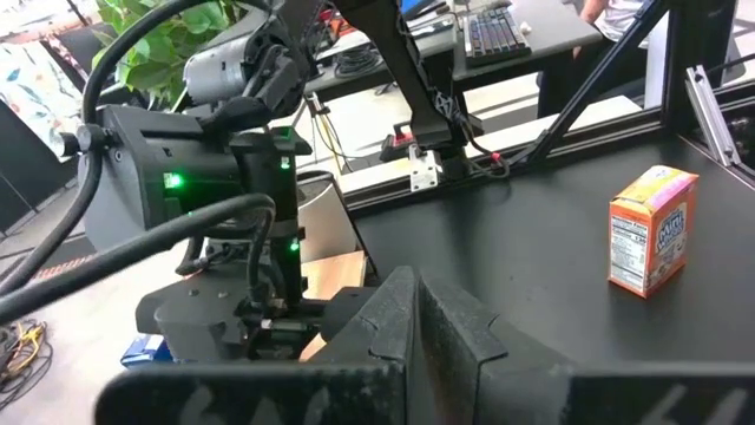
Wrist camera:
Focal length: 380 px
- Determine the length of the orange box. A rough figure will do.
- 139 mm
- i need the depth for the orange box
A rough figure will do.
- 348 mm
